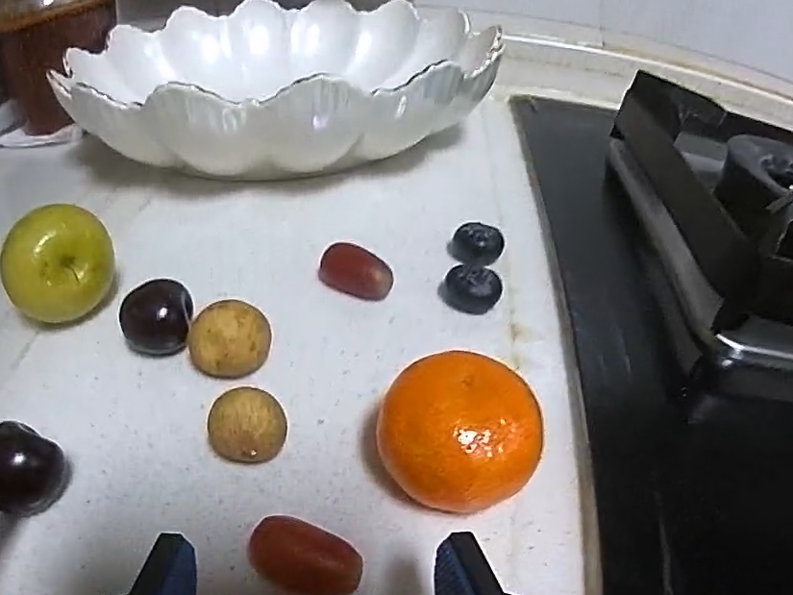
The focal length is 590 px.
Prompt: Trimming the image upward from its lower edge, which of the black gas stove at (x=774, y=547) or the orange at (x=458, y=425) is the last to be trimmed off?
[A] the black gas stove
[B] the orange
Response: B

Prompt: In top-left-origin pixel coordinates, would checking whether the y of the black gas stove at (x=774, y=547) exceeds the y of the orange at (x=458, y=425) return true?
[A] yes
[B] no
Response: A

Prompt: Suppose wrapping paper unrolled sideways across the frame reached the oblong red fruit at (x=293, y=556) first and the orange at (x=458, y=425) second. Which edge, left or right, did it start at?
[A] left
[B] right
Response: A

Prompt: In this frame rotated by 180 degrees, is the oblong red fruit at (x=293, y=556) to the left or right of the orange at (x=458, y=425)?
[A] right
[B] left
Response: A

